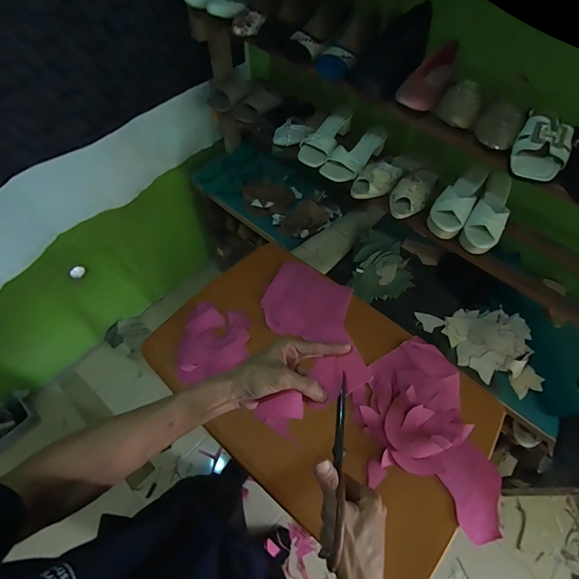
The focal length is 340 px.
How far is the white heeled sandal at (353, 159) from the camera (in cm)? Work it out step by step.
Edge pixels: (379, 128), (329, 179)
Actual span ≈ 20.0 cm
Span in the image = sqrt((379 - 329)^2 + (179 - 128)^2) = 71 px
Distance from the camera = focal length * actual span / span in the image = 340 * 20.0 / 71 = 95.8 cm
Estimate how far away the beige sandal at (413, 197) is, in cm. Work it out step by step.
Edge pixels: (424, 169), (398, 219)
Actual span ≈ 14.6 cm
Span in the image = sqrt((424 - 398)^2 + (219 - 169)^2) = 56 px
Distance from the camera = focal length * actual span / span in the image = 340 * 14.6 / 56 = 88.6 cm
